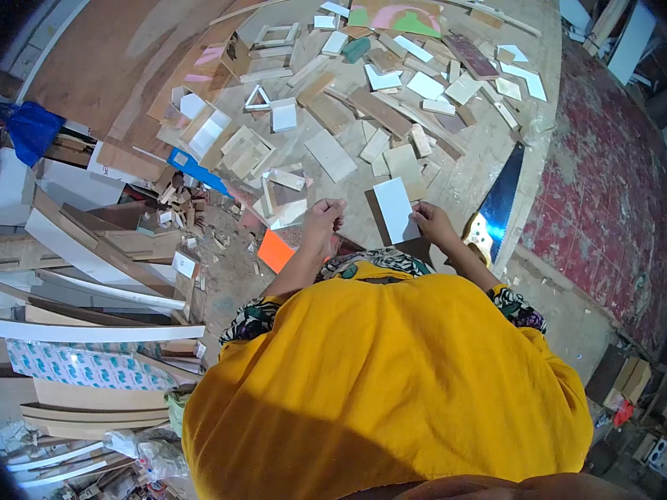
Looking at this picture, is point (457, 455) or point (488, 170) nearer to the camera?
point (457, 455)

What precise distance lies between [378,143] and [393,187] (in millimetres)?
130

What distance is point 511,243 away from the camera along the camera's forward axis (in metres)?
0.541

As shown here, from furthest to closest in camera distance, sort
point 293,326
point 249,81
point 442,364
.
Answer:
point 249,81, point 293,326, point 442,364

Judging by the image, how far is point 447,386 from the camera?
164mm

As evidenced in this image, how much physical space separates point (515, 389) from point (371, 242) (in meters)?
0.456

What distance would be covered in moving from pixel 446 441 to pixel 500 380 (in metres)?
0.075

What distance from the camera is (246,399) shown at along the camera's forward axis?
180 mm

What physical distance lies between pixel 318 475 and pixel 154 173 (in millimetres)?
1544

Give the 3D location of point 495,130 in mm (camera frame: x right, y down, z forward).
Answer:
(434, -329, 537)

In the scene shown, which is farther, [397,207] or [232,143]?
[232,143]

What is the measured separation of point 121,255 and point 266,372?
5.071 feet

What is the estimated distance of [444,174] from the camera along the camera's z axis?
558mm

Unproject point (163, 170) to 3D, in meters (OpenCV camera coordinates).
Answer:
(-0.947, -0.448, 1.152)

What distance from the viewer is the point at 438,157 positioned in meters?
0.559

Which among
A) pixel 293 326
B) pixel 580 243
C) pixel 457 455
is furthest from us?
pixel 580 243

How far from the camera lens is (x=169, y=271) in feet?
4.606

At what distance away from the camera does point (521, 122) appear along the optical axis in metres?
0.520

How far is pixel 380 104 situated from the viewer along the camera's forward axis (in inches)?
21.68

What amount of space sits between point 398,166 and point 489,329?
44.5 cm

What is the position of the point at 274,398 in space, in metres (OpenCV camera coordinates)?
(-0.049, 0.120, 0.180)

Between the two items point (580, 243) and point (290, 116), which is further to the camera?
point (580, 243)

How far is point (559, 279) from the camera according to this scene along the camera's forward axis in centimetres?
107.3
